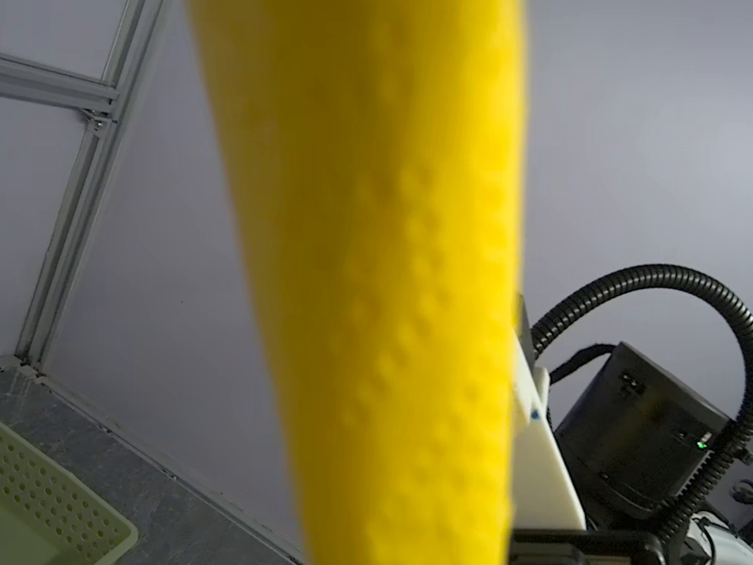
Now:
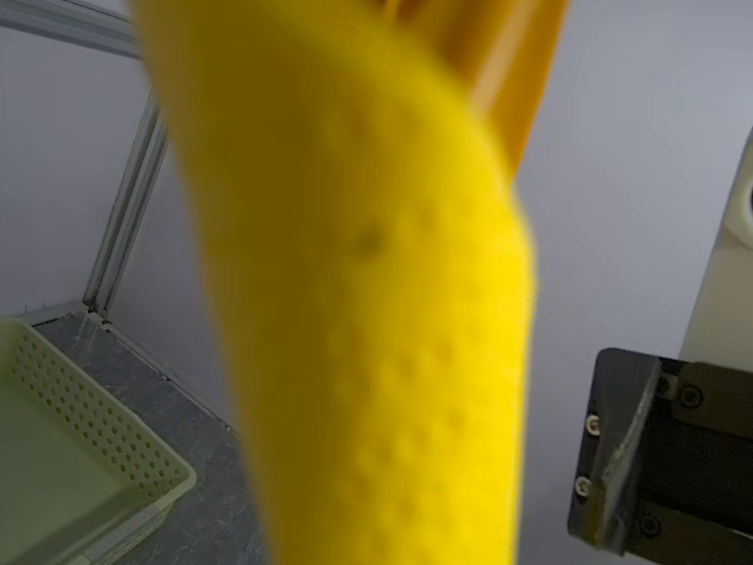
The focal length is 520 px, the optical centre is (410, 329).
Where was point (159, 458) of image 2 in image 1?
[98, 517]
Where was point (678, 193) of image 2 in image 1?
[602, 224]
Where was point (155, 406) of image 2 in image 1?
[94, 461]
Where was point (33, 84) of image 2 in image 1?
out of view
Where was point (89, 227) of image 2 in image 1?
[20, 278]
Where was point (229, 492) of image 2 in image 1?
[175, 545]
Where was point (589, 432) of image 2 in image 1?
moved
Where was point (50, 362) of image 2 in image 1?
out of view
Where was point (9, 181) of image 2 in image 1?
out of view
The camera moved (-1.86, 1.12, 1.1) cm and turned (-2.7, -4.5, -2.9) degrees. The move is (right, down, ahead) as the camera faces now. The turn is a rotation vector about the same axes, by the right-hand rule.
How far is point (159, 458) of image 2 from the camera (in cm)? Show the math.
Match in image 1: (98, 517)
Lens distortion: small, but non-square pixels can throw off triangulation
Depth ~ 58.6 cm
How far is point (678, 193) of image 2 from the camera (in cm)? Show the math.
Match in image 1: (602, 224)
Lens distortion: small, but non-square pixels can throw off triangulation
Depth ~ 61.2 cm
